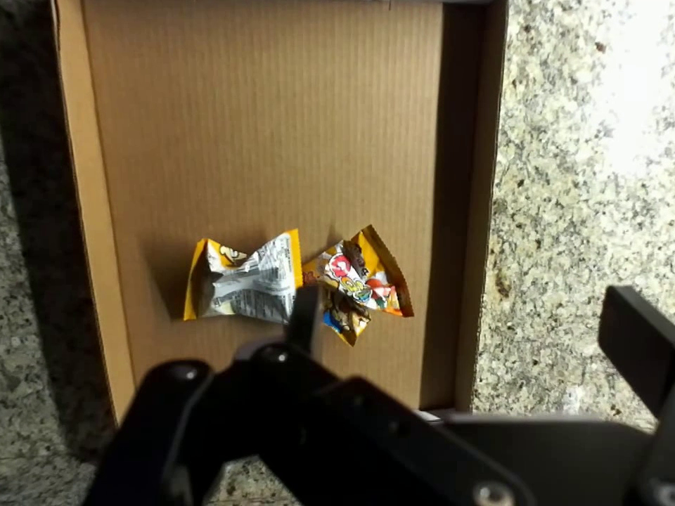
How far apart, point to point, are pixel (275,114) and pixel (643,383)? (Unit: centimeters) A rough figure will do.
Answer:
36 centimeters.
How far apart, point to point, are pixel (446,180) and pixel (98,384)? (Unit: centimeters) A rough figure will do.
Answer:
37 centimeters.
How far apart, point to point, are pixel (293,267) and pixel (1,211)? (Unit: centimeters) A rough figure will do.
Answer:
24 centimeters.
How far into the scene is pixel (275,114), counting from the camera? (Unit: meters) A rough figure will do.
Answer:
0.43 meters.
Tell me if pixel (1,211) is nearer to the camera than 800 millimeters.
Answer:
Yep.
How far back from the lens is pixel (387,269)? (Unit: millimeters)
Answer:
470 millimeters.
